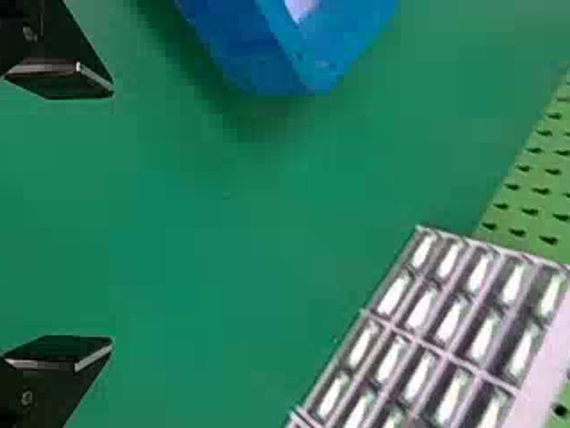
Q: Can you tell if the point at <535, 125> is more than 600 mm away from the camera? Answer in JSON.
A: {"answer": true}
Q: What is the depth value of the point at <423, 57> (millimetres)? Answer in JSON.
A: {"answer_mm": 523}
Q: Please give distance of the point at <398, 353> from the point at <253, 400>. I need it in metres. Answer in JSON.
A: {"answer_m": 0.189}
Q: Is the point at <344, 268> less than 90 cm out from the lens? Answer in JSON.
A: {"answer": true}
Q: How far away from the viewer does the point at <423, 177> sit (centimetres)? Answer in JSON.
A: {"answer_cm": 58.2}
